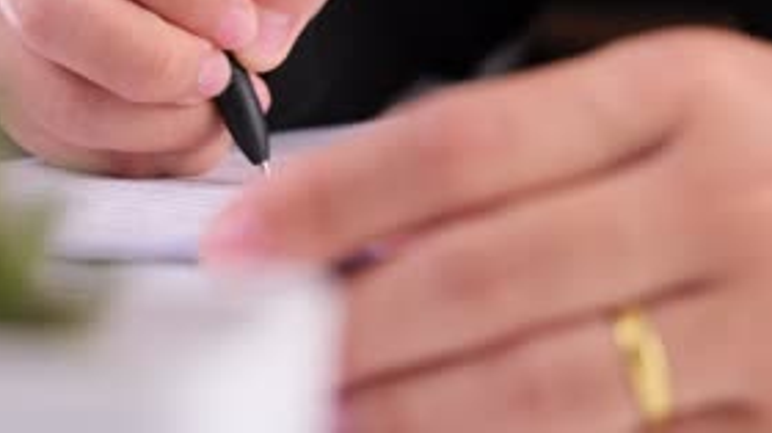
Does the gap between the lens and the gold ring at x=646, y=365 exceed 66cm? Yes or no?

No

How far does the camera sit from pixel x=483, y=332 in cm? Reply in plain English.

The image puts pixel x=483, y=332 at a depth of 43.0cm.

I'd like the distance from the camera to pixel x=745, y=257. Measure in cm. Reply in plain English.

The camera is separated from pixel x=745, y=257 by 44.4cm.

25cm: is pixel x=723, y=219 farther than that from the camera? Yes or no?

Yes

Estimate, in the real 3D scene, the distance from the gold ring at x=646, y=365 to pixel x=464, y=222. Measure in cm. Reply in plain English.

Straight-line distance, the gold ring at x=646, y=365 to pixel x=464, y=222: 3.8cm.

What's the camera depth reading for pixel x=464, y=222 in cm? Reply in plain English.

Along the camera's viewing axis, pixel x=464, y=222 is 43.4cm out.

